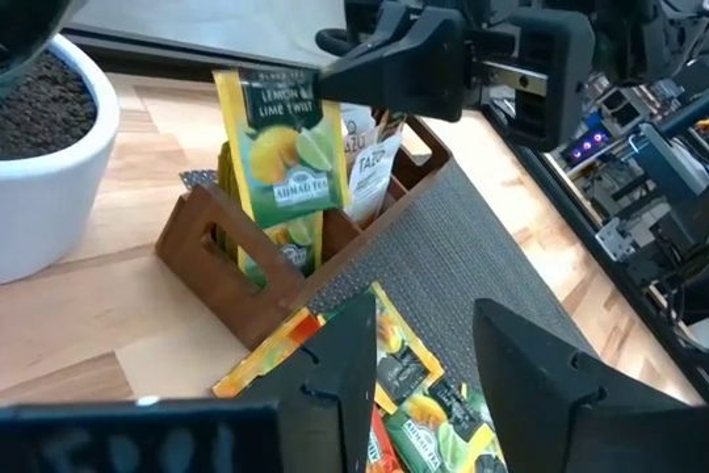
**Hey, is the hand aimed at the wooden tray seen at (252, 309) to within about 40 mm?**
no

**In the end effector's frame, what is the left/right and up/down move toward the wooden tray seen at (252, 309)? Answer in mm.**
left 82 mm, down 51 mm

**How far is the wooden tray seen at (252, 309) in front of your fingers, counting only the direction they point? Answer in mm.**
95 mm

